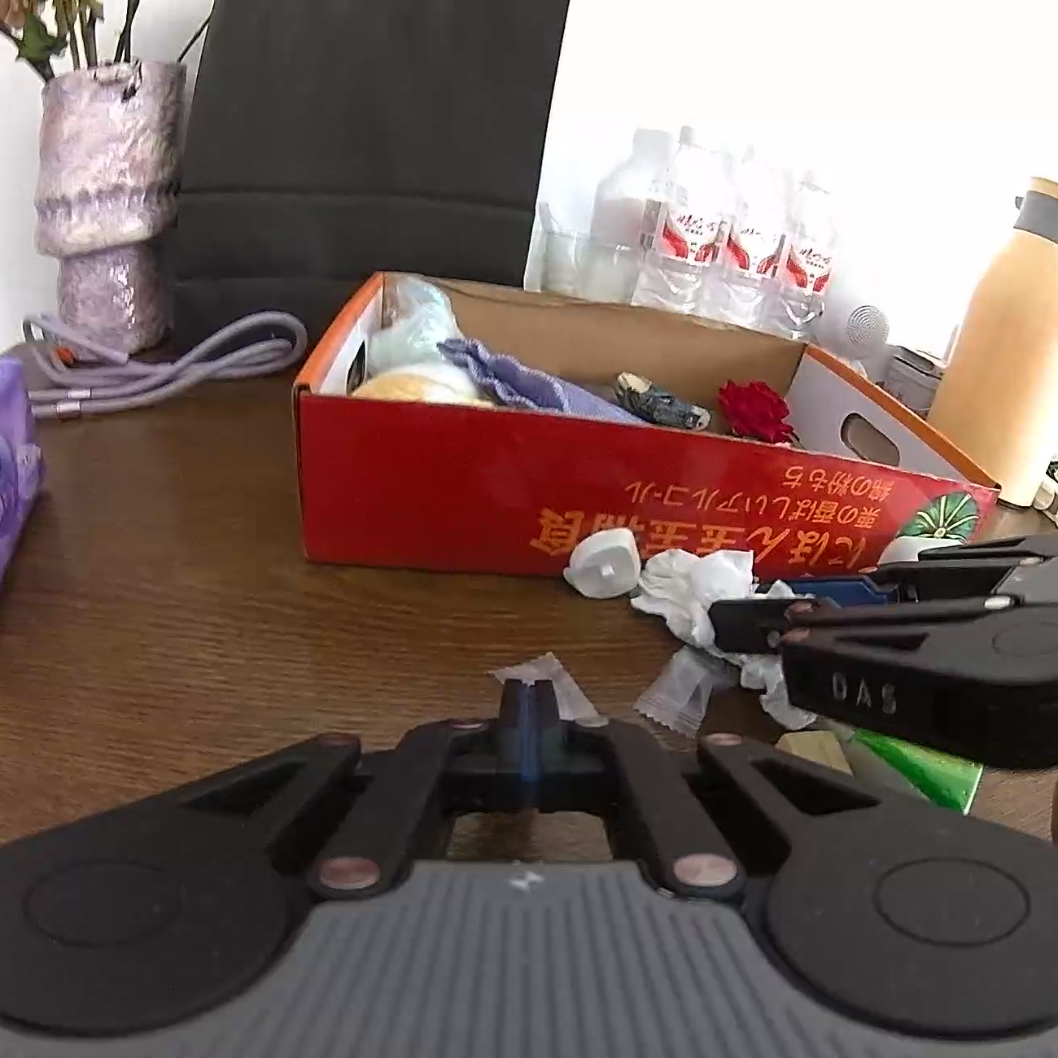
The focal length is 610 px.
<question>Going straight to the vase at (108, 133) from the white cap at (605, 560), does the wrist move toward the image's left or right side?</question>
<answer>left</answer>
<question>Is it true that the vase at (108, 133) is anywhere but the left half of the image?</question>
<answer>no</answer>
